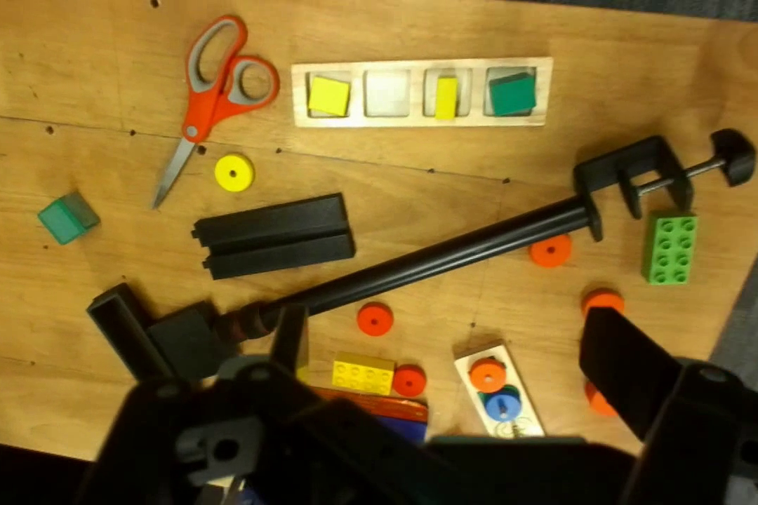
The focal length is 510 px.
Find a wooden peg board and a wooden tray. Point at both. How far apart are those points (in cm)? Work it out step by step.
Wooden peg board: at (526, 409), depth ≈ 54.9 cm
Wooden tray: at (357, 95), depth ≈ 44.7 cm
Difference in the image plane ≈ 35.4 cm
Depth difference = 54.9 - 44.7 = 10.2 cm
Distance = √(difference in the image plane² + depth difference²) = √(35.4² + 10.2²) = 36.8 cm
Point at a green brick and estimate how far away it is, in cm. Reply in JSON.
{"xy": [672, 250], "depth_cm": 44.0}
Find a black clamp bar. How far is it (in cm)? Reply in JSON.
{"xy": [434, 264], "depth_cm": 47.2}
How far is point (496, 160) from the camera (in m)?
0.458
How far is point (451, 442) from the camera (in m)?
0.096
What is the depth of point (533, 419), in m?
0.554
